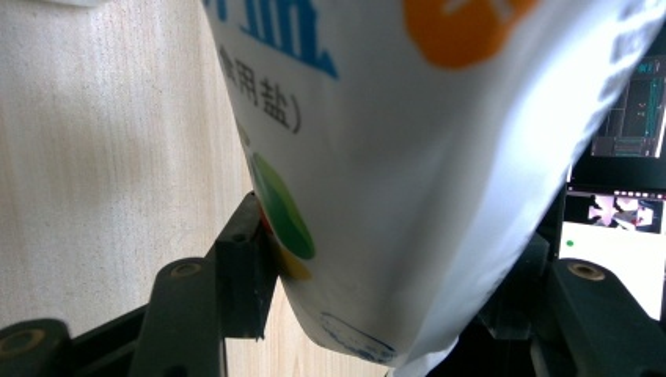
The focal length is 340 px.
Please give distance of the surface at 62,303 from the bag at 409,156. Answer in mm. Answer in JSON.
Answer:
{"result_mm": 150}
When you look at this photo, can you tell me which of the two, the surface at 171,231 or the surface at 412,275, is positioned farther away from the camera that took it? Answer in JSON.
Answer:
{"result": "surface at 171,231"}
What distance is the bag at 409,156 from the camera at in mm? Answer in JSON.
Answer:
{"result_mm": 46}
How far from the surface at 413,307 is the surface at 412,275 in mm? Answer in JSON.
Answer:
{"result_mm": 9}
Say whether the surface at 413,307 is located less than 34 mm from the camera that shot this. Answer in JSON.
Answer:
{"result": false}
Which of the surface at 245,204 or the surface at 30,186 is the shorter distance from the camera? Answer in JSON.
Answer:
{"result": "surface at 245,204"}
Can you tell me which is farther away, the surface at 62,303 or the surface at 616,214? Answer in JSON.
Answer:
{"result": "surface at 616,214"}
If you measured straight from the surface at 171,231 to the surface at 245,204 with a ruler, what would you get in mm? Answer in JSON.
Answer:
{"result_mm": 93}
